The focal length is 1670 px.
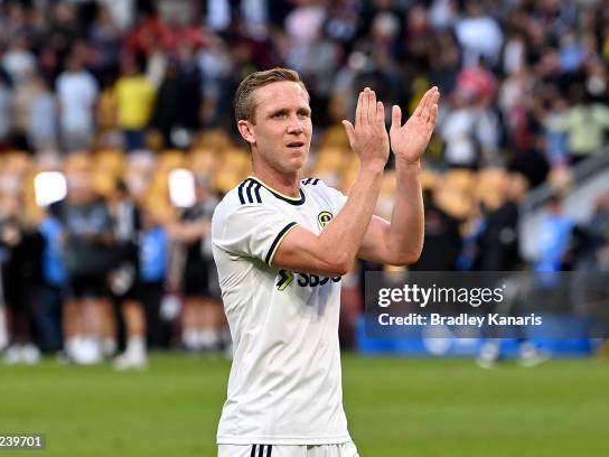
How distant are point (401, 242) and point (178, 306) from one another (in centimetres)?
1913

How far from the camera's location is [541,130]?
26.2 meters

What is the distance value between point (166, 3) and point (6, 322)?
7125 millimetres

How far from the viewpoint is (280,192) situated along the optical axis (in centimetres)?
676

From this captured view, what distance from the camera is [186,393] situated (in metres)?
17.9

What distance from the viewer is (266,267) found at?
21.8 feet

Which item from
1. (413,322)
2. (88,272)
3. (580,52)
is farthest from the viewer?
(580,52)

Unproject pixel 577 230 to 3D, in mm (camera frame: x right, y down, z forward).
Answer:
(3961, 24, 24284)

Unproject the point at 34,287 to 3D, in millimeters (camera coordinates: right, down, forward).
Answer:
(-4045, 879, 24997)

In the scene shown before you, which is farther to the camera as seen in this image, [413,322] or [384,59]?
[384,59]

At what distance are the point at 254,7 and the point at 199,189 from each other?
8844 millimetres

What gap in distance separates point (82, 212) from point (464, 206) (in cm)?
613

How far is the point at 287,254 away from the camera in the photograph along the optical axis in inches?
252

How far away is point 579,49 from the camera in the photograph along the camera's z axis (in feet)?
89.8

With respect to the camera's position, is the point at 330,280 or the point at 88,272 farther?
the point at 88,272

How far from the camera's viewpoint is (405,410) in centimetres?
1658

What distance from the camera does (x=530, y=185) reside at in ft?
85.1

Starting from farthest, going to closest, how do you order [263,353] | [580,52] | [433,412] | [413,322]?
1. [580,52]
2. [433,412]
3. [413,322]
4. [263,353]

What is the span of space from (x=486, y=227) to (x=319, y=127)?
226 inches

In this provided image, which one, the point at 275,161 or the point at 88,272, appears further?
the point at 88,272

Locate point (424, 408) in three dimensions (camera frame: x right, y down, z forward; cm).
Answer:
(121, 181, 1683)

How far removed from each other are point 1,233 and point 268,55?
607cm

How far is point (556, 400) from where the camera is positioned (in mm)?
17564
